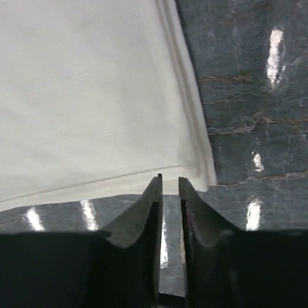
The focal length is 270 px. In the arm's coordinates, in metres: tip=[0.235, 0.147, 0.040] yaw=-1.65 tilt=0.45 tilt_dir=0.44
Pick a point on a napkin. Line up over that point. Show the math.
Napkin: at (61, 84)
Going straight down, the gripper lands at: (181, 157)
Error right in the picture ≈ -0.078 m
Error up in the picture ≈ 0.045 m
Picture right, in the arm's axes = (cos(yaw), sin(yaw)) = (cos(-1.65), sin(-1.65)) = (-0.079, -0.997)
Picture up, in the arm's axes = (-sin(yaw), cos(yaw)) = (0.997, -0.079)
Move = error right · picture right + error up · picture up = -0.078 · (-0.079, -0.997) + 0.045 · (0.997, -0.079) = (0.051, 0.074) m
New position = tip + move = (0.235, 0.147) + (0.051, 0.074) = (0.286, 0.221) m
Distance to move = √(0.051² + 0.074²) = 0.090 m
Lined up to begin with (within 0.02 m)? 0.090 ≥ 0.02, so no
